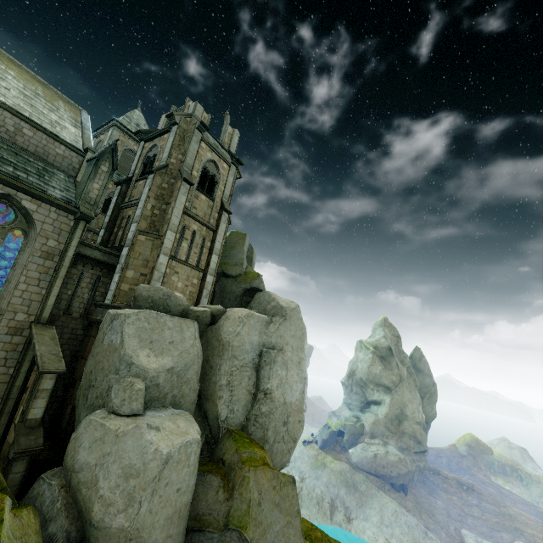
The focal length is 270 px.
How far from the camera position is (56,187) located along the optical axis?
15.2 m

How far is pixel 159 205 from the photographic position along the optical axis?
18.3 m

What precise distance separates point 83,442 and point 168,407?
3.32 meters

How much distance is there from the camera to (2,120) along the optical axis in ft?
48.9

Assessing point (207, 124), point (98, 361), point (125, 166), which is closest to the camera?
point (98, 361)

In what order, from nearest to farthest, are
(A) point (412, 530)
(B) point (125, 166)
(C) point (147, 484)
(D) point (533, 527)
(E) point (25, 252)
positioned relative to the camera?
(C) point (147, 484) < (E) point (25, 252) < (B) point (125, 166) < (A) point (412, 530) < (D) point (533, 527)

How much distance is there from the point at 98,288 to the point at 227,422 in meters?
11.1

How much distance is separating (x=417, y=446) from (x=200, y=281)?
171 feet

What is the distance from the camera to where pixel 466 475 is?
2178 inches

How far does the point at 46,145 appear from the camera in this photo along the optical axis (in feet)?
54.0

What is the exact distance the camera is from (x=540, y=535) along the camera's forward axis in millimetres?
37625

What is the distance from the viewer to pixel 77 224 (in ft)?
49.5

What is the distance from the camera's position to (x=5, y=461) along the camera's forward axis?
10375 mm

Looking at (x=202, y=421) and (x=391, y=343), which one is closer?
(x=202, y=421)

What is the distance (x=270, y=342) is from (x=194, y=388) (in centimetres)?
555

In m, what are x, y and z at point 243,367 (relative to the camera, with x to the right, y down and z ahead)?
(-1.62, 5.67, 15.98)

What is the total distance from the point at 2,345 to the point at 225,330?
10.4 metres

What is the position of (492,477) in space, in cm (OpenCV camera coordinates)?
(4569, 4253, 5612)

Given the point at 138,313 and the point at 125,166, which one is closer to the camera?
the point at 138,313

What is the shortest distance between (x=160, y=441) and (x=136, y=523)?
2219 millimetres

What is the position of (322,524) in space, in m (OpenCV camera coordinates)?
(7.05, 34.78, 37.28)

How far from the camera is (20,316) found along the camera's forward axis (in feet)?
43.9

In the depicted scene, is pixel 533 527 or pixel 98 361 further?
pixel 533 527
